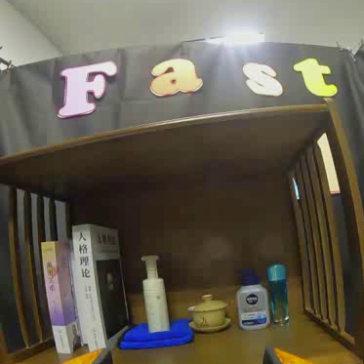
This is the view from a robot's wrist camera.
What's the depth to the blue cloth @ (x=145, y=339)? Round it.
51 cm

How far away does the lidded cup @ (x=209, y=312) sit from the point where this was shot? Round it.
57 cm

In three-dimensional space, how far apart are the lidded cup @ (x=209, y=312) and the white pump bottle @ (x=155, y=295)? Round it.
11 cm

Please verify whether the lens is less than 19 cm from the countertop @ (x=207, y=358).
Nope

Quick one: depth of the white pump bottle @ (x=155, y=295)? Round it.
59 cm

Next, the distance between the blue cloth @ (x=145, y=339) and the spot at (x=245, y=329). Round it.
20 cm

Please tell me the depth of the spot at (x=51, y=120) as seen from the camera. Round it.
143 cm

